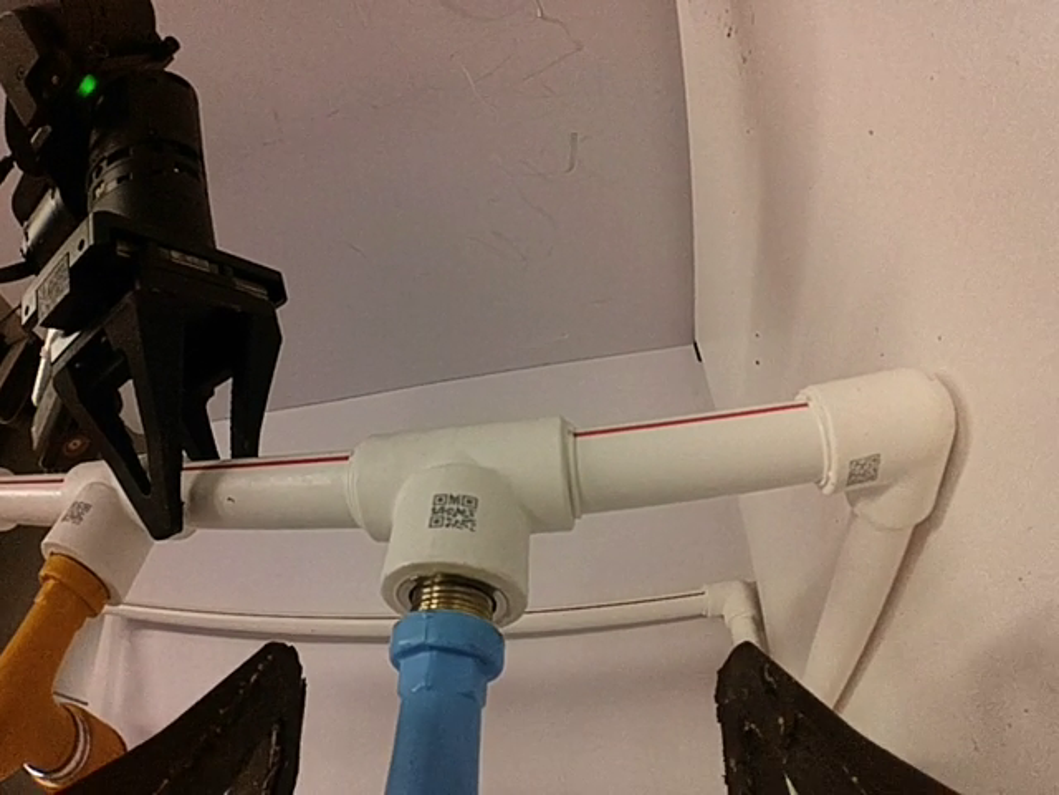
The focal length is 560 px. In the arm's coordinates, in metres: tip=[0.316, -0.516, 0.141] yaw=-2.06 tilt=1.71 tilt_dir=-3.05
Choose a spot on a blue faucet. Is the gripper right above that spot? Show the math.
Blue faucet: at (439, 696)
Where the gripper would land: (517, 672)
Error right in the image ~ 0.014 m, ignoring height (the point only appears left of the landing spot because of the viewpoint)
Error up in the image ~ 0.005 m, ignoring height (the point only appears below the landing spot because of the viewpoint)
Image right, in the arm's axes = (cos(yaw), sin(yaw)) = (cos(-2.06), sin(-2.06)) = (-0.470, -0.883)
Image up, in the arm's axes = (-sin(yaw), cos(yaw)) = (0.883, -0.470)
Move = error right * image right + error up * image up = 0.014 * (-0.470, -0.883) + 0.005 * (0.883, -0.470) = (-0.002, -0.015) m
Goal = tip + move = (0.316, -0.516) + (-0.002, -0.015) = (0.314, -0.531) m
Length of the move = sqrt((-0.002)**2 + (-0.015)**2) = 0.015 m
Lined up (within 0.02 m)? 0.015 < 0.02, so yes
